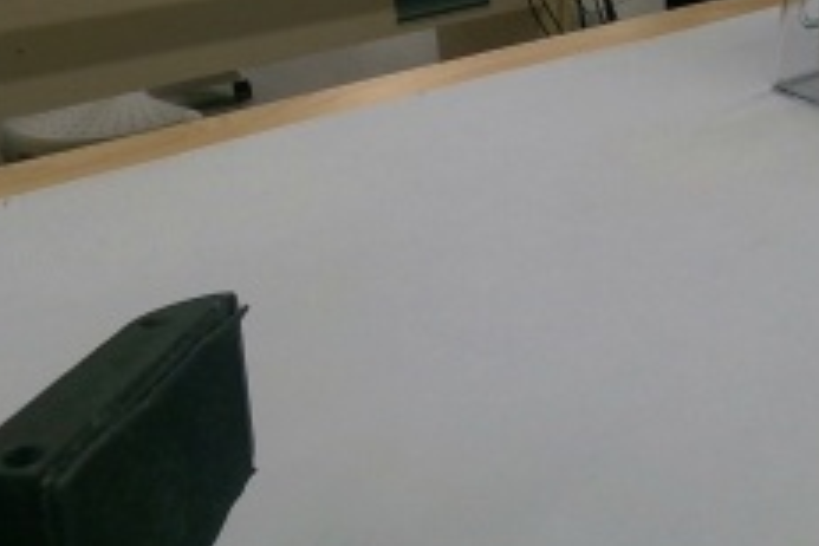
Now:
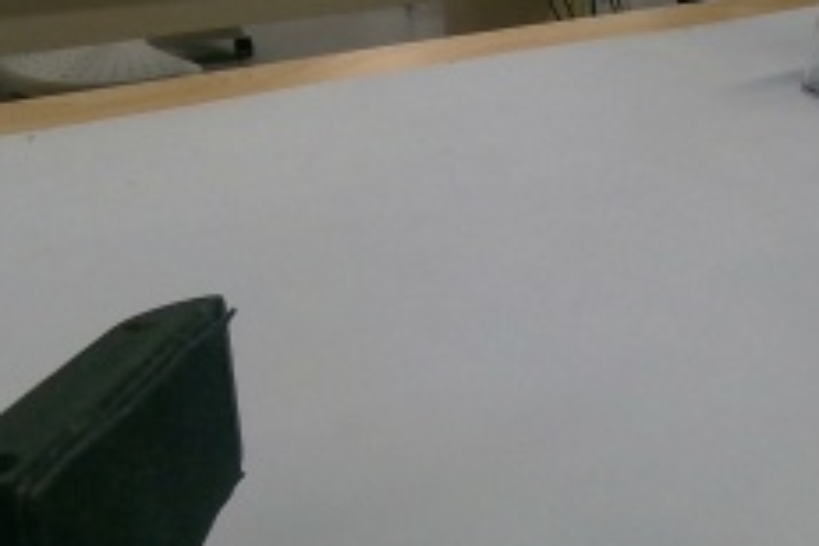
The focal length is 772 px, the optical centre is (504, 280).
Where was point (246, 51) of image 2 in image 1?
[245, 93]
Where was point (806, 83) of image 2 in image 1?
[777, 83]
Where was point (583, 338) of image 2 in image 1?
[548, 363]
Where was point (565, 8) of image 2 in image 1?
[554, 25]
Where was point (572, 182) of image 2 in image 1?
[540, 204]
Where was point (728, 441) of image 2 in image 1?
[695, 458]
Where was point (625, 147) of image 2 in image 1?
[594, 163]
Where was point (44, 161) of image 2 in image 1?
[18, 226]
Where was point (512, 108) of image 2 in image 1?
[481, 133]
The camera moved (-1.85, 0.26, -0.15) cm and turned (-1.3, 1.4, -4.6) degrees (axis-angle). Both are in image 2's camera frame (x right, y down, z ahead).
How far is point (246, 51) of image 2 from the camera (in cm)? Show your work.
Same point in image 1: (245, 93)
Lens distortion: small
Without the rotation = (245, 93) rotated by (1.3, -1.4, 4.6) degrees = (239, 51)
Disparity in x = 239 - 246 = -7 px, too small to triangulate
Estimated depth ~ 201.1 cm
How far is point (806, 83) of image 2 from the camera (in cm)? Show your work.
Same point in image 1: (777, 83)
Lens distortion: small
Without the rotation = (777, 83) rotated by (1.3, -1.4, 4.6) degrees = (773, 88)
Disparity in x = 773 - 806 = -33 px
Pixels from centre = 773 - 504 = 269 px
Depth = (focal length * move right - pixels from centre * move ahead) / disparity = (772 * (-1.85) - 269 * (-0.15)) / (-33) = (-1428.2 - (-40.35)) / (-33) = -1387.85 / (-33) = 42.1 cm
